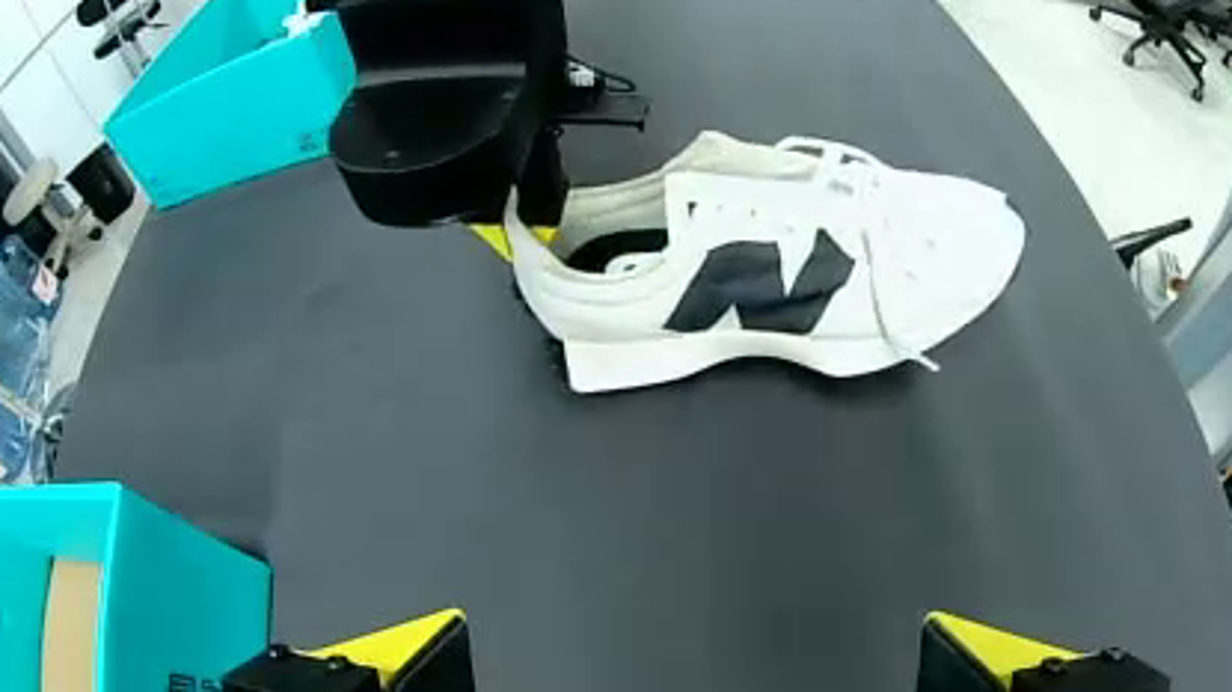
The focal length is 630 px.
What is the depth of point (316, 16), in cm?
50.1
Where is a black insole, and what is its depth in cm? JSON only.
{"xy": [616, 239], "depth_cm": 36.3}
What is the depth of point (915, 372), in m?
0.387
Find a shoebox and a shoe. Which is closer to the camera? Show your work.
Shoebox: at (238, 102), depth ≈ 42.6 cm
Shoe: at (826, 259), depth ≈ 31.0 cm
Depths: 31.0 < 42.6
Answer: shoe
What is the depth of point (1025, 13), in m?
2.144
